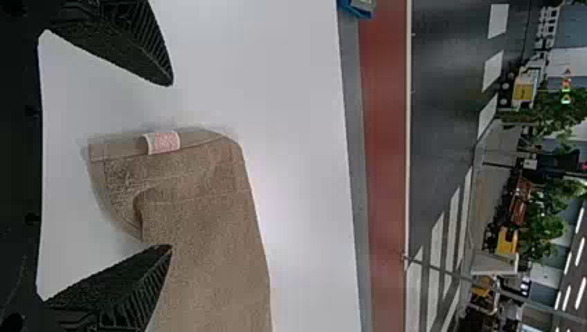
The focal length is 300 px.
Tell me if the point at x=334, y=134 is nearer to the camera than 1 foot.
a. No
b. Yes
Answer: a.
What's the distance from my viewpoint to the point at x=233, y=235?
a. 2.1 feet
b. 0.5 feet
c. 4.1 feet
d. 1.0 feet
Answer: d.
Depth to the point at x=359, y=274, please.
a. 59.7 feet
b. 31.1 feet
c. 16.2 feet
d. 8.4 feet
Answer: d.
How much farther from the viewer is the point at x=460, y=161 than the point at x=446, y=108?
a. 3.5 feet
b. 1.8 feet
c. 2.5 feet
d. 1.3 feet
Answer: a.
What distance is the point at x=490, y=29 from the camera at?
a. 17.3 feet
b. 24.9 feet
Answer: a.
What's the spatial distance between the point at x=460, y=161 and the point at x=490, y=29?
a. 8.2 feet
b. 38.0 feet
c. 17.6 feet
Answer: a.
